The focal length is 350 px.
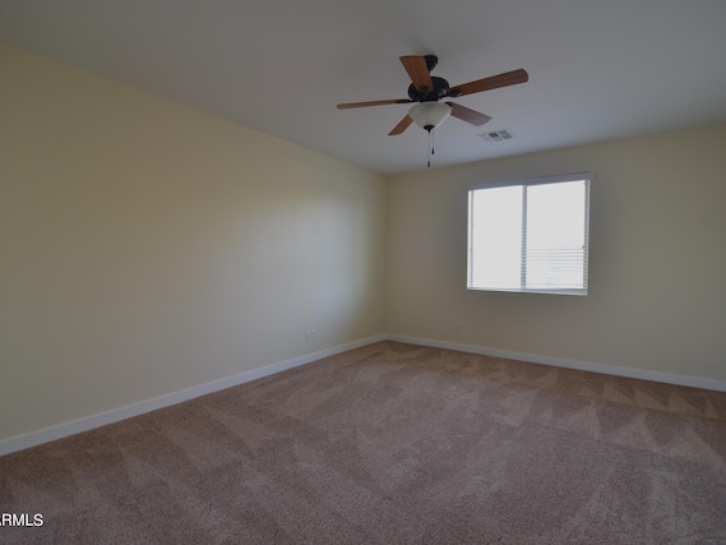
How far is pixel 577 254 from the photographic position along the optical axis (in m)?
4.19

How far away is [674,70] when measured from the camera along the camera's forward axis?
2.49 metres

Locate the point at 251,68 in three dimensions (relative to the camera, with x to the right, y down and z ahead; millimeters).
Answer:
(-807, -1480, 2510)

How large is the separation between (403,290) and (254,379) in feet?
9.02

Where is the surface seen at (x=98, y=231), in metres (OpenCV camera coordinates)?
(-2.03, -0.31, 2.64)

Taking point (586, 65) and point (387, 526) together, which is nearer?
point (387, 526)

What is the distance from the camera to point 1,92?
2.22 m

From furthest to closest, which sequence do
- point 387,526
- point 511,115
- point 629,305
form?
point 629,305 > point 511,115 > point 387,526

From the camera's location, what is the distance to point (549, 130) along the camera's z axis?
3.65 meters

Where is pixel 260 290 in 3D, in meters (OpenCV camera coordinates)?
(-1.13, 0.20, 3.84)

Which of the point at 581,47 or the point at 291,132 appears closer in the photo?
the point at 581,47

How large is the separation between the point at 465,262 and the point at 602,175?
1.89 m

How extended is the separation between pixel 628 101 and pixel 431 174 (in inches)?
102

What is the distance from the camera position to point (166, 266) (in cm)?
305

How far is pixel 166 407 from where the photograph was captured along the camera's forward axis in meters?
3.00

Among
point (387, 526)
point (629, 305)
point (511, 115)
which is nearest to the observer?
point (387, 526)

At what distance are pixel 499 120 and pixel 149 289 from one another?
356 centimetres

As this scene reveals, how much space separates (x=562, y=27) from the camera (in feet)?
6.81

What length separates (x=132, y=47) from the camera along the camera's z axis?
2.29m

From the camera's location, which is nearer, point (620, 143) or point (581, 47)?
point (581, 47)

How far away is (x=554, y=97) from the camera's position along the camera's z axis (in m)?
2.91

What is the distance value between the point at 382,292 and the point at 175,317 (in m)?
3.29

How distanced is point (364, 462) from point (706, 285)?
3.88m
